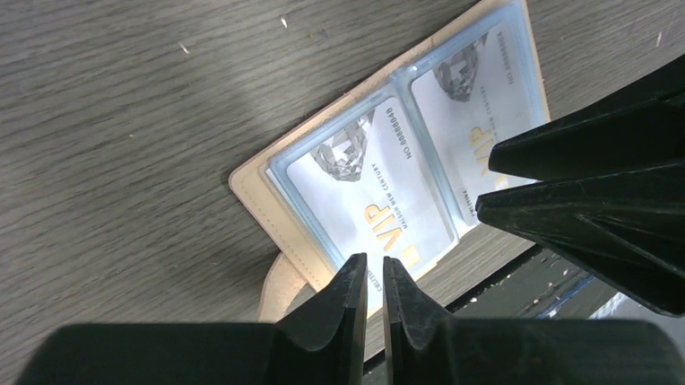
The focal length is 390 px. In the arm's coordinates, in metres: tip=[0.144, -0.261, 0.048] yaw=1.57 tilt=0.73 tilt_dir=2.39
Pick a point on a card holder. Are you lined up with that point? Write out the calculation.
Card holder: pixel (368, 183)
Going straight down, the gripper lands at: (338, 237)
Offset right in the image ≈ 0.013 m
Offset up in the image ≈ 0.024 m
Image right, in the arm's axes = (cos(yaw), sin(yaw)) = (cos(1.57), sin(1.57)) = (0.001, 1.000)
Image up, in the arm's axes = (-sin(yaw), cos(yaw)) = (-1.000, 0.001)
Move = offset right × image right + offset up × image up = 0.013 × (0.001, 1.000) + 0.024 × (-1.000, 0.001) = (-0.024, 0.013) m
New position = tip + move = (0.144, -0.261) + (-0.024, 0.013) = (0.120, -0.248) m
Length of the move = √((-0.024)² + 0.013²) = 0.027 m
Lined up (within 0.02 m)? 0.027 ≥ 0.02, so no
